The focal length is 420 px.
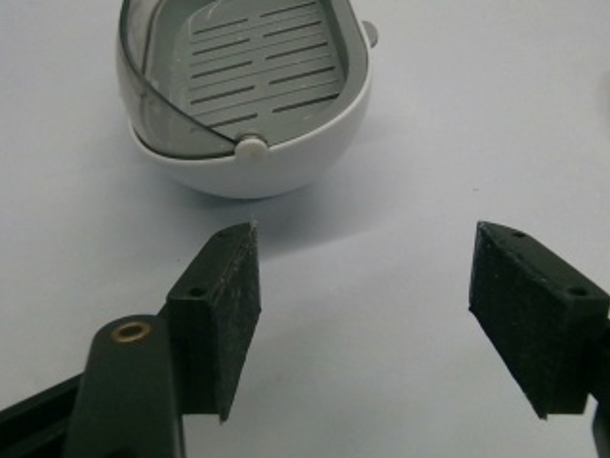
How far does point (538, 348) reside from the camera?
0.243 ft

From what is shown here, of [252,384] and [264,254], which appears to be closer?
[252,384]

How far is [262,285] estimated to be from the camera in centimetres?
15.2

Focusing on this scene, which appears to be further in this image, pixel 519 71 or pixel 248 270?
pixel 519 71

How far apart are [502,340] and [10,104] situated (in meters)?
0.222

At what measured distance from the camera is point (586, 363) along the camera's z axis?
0.225ft

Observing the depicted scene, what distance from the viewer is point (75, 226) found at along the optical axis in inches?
6.29

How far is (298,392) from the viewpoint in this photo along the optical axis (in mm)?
131

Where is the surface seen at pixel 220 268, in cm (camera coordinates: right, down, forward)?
(-1.6, 0.8, 8.0)

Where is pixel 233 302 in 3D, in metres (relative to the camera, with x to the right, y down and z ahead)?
(-0.014, 0.014, 0.081)

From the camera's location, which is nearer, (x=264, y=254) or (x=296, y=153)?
(x=296, y=153)

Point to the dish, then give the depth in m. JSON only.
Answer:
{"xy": [243, 94], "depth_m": 0.161}

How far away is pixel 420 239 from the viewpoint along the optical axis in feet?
0.553

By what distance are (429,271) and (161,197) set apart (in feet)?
0.366

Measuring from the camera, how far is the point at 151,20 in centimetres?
17.5

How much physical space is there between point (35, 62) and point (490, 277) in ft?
0.767

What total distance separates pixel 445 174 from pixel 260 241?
0.092 metres

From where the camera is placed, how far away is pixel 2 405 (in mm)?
123
